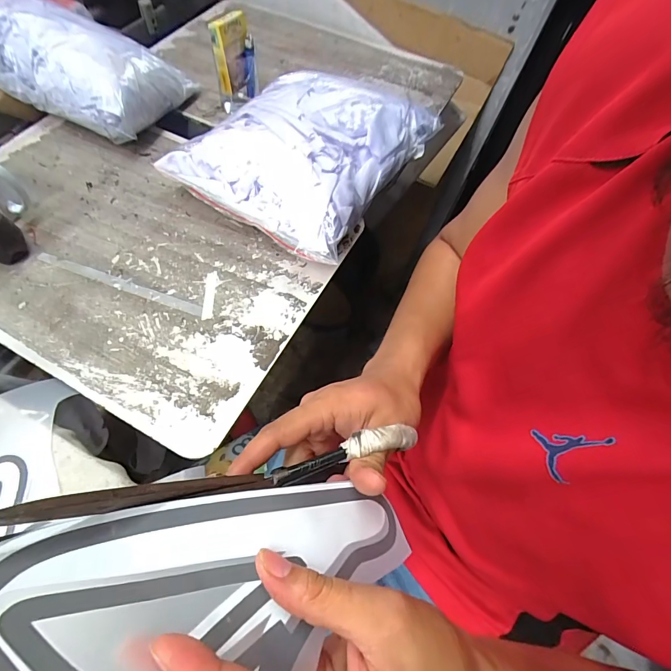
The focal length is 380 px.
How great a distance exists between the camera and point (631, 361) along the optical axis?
22.6 centimetres

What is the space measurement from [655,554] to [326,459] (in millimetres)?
190

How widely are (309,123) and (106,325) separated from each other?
37.4 centimetres

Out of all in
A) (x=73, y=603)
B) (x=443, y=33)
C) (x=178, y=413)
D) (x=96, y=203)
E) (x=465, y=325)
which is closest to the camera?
(x=73, y=603)

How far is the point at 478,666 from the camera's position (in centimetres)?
18.3

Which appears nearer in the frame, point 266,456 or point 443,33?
point 266,456

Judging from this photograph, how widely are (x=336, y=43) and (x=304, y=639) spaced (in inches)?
38.47

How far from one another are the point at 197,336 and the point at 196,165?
24.1cm

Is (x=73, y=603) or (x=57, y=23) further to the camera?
(x=57, y=23)

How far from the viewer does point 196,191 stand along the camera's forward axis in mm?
490

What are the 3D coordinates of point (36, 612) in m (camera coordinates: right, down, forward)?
(-0.102, 0.095, 0.118)

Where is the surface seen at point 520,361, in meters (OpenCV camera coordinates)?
(0.132, 0.020, 0.289)

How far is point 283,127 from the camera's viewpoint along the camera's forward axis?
20.39 inches

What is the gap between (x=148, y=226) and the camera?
0.512 meters

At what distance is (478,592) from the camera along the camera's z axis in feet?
1.360

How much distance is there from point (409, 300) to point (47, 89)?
1.934 feet

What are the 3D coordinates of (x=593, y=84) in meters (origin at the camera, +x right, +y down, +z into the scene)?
(0.142, -0.140, 0.233)

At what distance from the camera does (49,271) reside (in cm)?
45.7

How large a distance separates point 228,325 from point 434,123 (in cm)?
46.6

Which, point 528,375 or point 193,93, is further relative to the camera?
point 193,93

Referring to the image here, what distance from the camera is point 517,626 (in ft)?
1.327

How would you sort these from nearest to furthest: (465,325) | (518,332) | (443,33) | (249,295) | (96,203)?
(518,332), (465,325), (249,295), (96,203), (443,33)

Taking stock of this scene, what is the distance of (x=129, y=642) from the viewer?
12.9 cm
